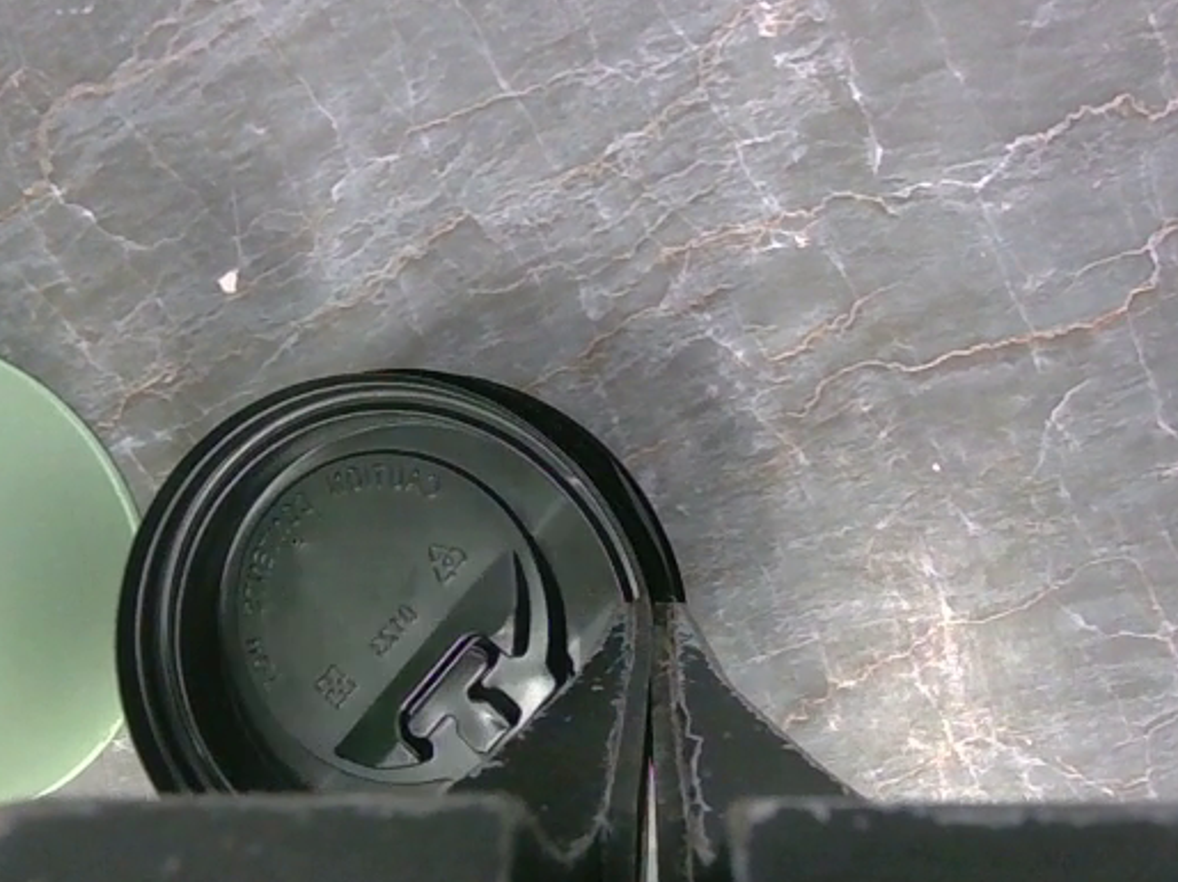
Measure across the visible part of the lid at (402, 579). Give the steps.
Actual size ≈ 9.4 cm
Opposite edges: (127, 586), (677, 573)
Apparent size = sqrt((677 - 127)^2 + (586 - 573)^2) = 550 px
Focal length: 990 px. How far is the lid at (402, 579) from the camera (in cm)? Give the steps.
Distance = focal length * actual size / apparent size = 990 * 9.4 / 550 = 16.9 cm
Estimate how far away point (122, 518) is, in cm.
20.6
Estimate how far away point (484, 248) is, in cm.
19.3
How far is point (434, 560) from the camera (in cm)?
17.0
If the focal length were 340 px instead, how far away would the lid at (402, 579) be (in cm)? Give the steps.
Distance = focal length * actual size / apparent size = 340 * 9.4 / 550 = 5.8 cm
